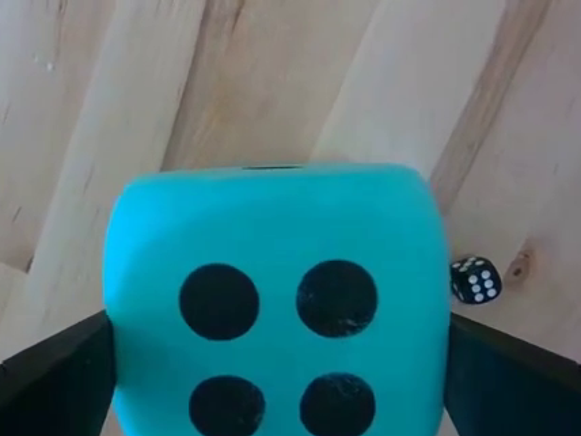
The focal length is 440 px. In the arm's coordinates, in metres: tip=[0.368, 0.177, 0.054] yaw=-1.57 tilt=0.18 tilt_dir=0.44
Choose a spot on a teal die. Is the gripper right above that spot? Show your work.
Teal die: at (276, 326)
Where the gripper would land: (276, 325)
Offset right in the picture: about 0.000 m
Offset up in the picture: about 0.006 m
Picture right, in the arm's axes = (cos(yaw), sin(yaw)) = (cos(-1.57), sin(-1.57)) = (0.001, -1.000)
Picture up, in the arm's axes = (-sin(yaw), cos(yaw)) = (1.000, 0.001)
Move = offset right * picture right + offset up * picture up = 0.000 * (0.001, -1.000) + 0.006 * (1.000, 0.001) = (0.006, 0.000) m
Target = tip + move = (0.368, 0.177) + (0.006, 0.000) = (0.374, 0.177) m
Length of the move = sqrt(0.006^2 + 0.000^2) = 0.006 m
Lined up (within 0.02 m)? 0.006 < 0.02, so yes
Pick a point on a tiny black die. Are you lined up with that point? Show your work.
Tiny black die: at (475, 280)
Where the gripper would land: (276, 325)
Offset right in the picture: about 0.072 m
Offset up in the picture: about -0.001 m
Picture right, in the arm's axes = (cos(yaw), sin(yaw)) = (cos(-1.57), sin(-1.57)) = (0.001, -1.000)
Picture up, in the arm's axes = (-sin(yaw), cos(yaw)) = (1.000, 0.001)
Move = offset right * picture right + offset up * picture up = 0.072 * (0.001, -1.000) + (-0.001) * (1.000, 0.001) = (-0.001, -0.072) m
Target = tip + move = (0.368, 0.177) + (-0.001, -0.072) = (0.367, 0.105) m
Length of the move = sqrt((-0.001)^2 + (-0.072)^2) = 0.072 m
Lined up (within 0.02 m)? 0.072 >= 0.02, so no
